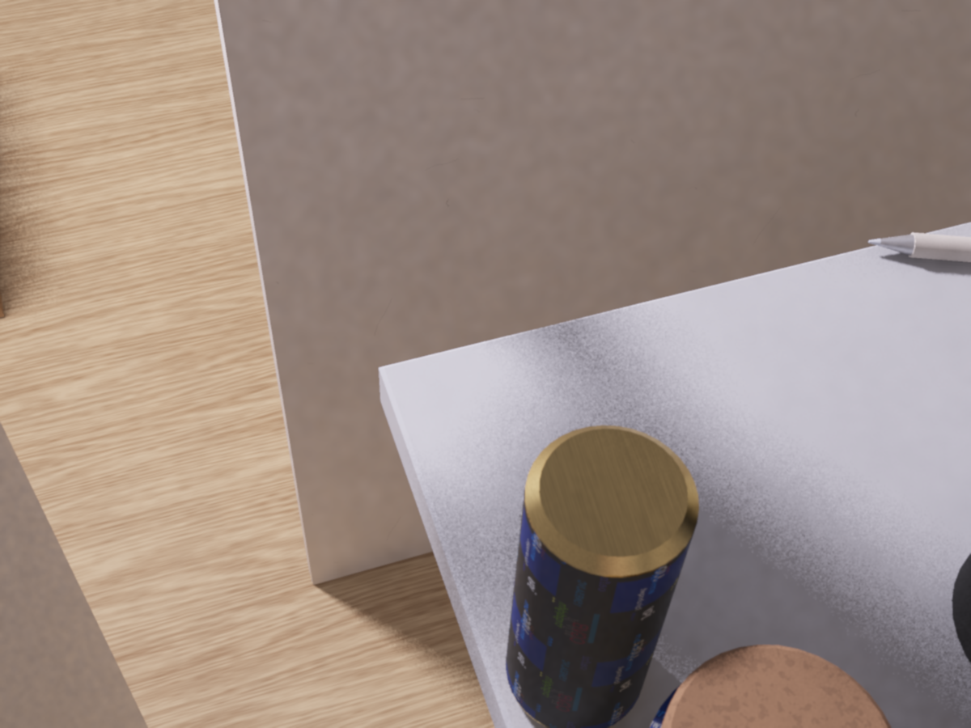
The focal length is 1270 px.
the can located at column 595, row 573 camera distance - 369 mm
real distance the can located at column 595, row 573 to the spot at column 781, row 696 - 64 mm
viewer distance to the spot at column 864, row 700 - 365 mm
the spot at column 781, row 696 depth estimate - 365 mm
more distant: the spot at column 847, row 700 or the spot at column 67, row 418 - the spot at column 67, row 418
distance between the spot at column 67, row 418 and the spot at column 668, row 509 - 1336 mm
